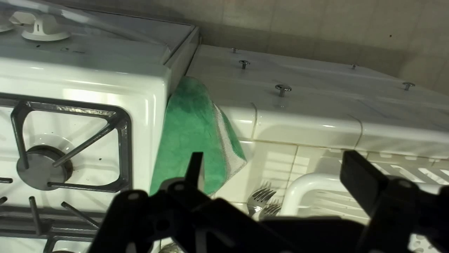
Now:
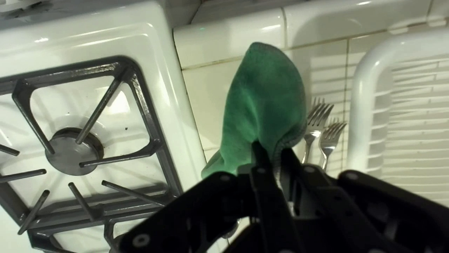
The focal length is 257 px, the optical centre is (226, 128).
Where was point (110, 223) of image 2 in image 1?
[53, 239]
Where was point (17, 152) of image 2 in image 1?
out of view
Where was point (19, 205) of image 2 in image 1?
out of view
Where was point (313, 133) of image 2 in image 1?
[255, 207]
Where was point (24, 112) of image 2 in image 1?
[16, 128]
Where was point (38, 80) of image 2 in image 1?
[38, 106]
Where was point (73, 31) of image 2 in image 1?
[85, 78]
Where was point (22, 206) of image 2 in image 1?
out of view
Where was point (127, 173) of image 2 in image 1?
[85, 195]
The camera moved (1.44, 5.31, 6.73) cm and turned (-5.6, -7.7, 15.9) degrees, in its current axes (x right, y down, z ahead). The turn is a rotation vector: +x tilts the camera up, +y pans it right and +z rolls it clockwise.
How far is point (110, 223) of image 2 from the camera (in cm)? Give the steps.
In image 1: (53, 239)
Lens distortion: small
Corrected for the turn = (53, 239) rotated by (5.6, 7.7, -15.9) degrees = (134, 238)
Parallax in x = 134 - 110 = 24 px
Pixels from centre = 134 - 226 = -92 px
Depth = (focal length * move right - pixels from centre * move ahead) / parallax = (257 * 1.44 - (-92) * 6.73) / 24 = (370.08 - (-619.16)) / 24 = 989.24 / 24 = 41.2 cm
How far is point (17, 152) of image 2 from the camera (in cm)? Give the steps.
In image 1: out of view, so can't triangulate
Depth ~ 34.9 cm
